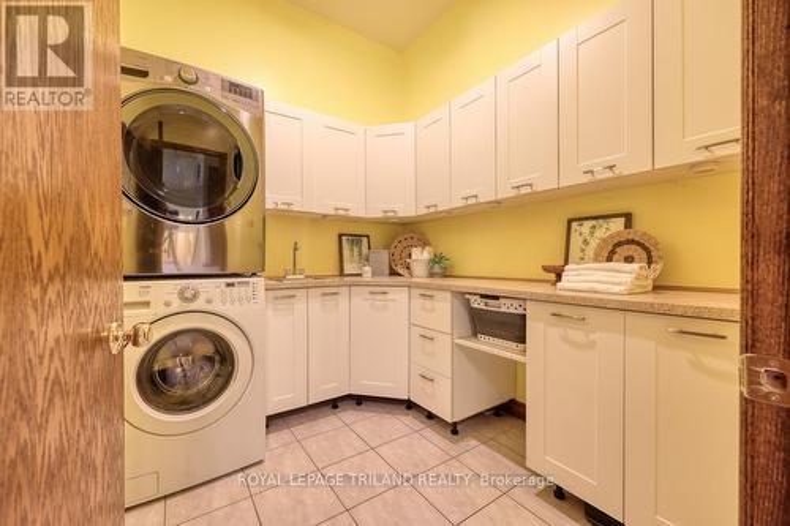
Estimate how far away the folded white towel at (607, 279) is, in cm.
130.3
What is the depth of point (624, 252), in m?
1.52
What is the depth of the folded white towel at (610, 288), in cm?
129.4
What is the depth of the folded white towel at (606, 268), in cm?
129.1
